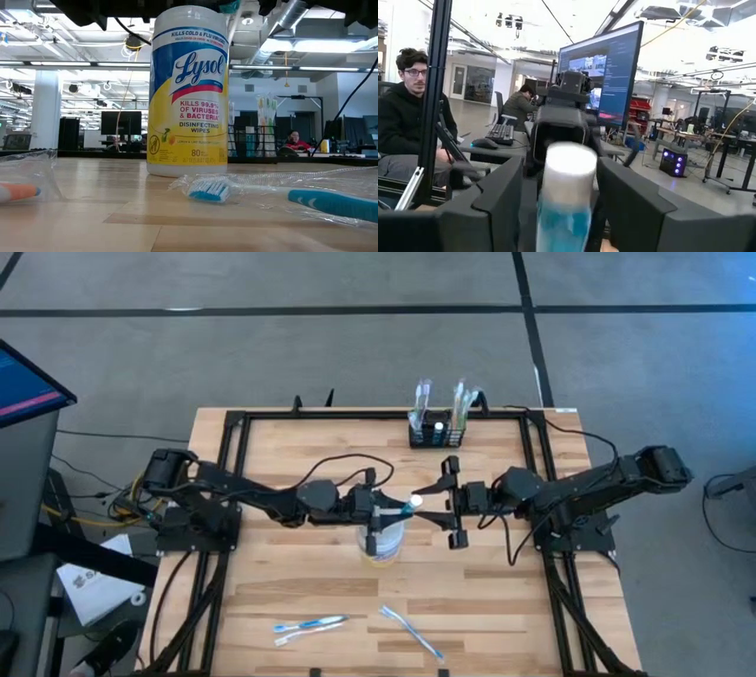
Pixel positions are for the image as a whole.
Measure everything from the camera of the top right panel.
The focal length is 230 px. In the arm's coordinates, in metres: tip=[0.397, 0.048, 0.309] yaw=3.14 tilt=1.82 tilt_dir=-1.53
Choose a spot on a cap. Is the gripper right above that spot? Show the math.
Cap: pixel (570, 165)
Going straight down, the gripper lands at: (560, 165)
Offset right in the image ≈ 0.002 m
Offset up in the image ≈ -0.010 m
Image right, in the arm's axes = (cos(yaw), sin(yaw)) = (cos(3.14), sin(3.14)) = (-1.000, 0.002)
Image up, in the arm's axes = (-sin(yaw), cos(yaw)) = (-0.002, -1.000)
Move = offset right * image right + offset up * image up = 0.002 * (-1.000, 0.002) + (-0.010) * (-0.002, -1.000) = (-0.002, 0.010) m
New position = tip + move = (0.397, 0.048) + (-0.002, 0.010) = (0.395, 0.058) m
Length of the move = sqrt((-0.002)^2 + 0.010^2) = 0.010 m
Lined up (within 0.02 m)? 0.010 < 0.02, so yes
